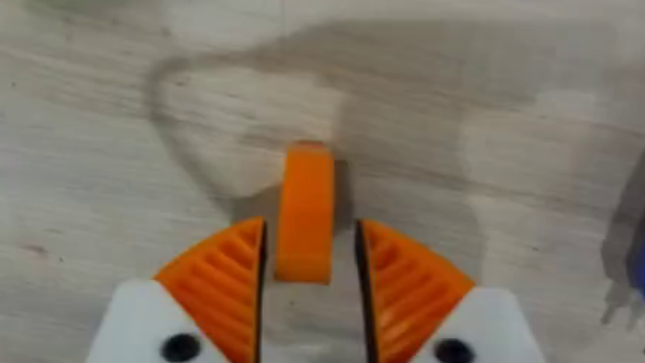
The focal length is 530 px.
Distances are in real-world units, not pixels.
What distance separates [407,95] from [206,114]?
9.7 cm

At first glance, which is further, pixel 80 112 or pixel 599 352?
pixel 599 352

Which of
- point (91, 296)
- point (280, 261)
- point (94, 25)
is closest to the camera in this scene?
point (280, 261)

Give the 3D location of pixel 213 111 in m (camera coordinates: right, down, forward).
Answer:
(-0.053, -0.034, 0.256)

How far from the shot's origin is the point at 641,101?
26.4 centimetres

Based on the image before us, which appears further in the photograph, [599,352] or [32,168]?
[599,352]

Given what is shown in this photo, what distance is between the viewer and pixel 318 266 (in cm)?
20.1

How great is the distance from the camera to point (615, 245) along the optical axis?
0.907 ft

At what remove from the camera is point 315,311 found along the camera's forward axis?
27.7cm

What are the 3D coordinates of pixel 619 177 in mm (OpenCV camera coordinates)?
(147, -2, 270)

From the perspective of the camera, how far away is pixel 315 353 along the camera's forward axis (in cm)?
28.2

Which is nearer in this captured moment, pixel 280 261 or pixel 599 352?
pixel 280 261

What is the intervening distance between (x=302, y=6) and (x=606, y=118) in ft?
0.511

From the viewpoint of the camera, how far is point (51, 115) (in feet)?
0.831

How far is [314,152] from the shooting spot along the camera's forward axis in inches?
8.69

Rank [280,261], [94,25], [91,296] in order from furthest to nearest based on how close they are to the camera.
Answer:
[91,296] → [94,25] → [280,261]

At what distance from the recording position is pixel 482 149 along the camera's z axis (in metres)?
0.265

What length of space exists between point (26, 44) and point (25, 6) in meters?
0.017

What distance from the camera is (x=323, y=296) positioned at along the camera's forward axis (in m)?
0.276

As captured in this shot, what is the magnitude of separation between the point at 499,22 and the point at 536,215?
0.096m

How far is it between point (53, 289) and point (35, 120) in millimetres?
87

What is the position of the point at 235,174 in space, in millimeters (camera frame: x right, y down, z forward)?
(-43, -3, 262)

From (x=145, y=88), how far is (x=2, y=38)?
6.9cm
